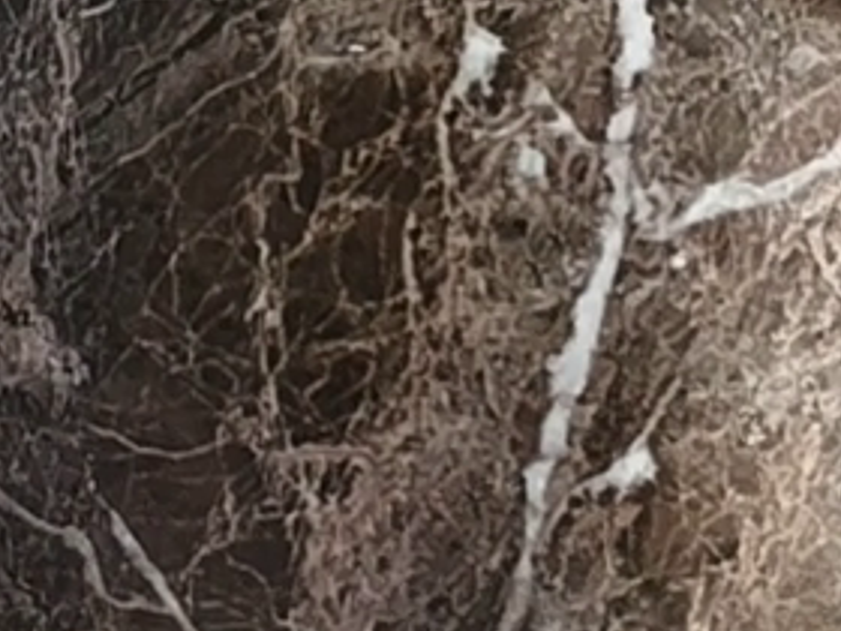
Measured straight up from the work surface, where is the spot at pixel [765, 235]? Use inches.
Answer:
It's 0.0 inches up.
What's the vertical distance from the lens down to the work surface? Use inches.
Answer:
It's 6.5 inches up.
